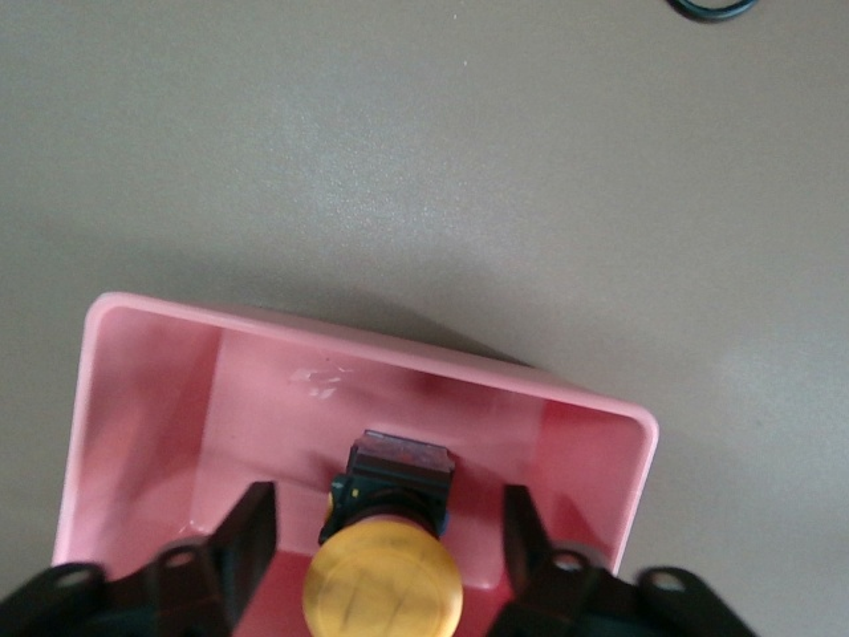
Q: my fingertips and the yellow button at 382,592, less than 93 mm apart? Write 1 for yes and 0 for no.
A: 1
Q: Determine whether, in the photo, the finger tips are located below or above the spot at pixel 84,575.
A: above
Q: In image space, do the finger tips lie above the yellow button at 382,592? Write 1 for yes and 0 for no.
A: 1
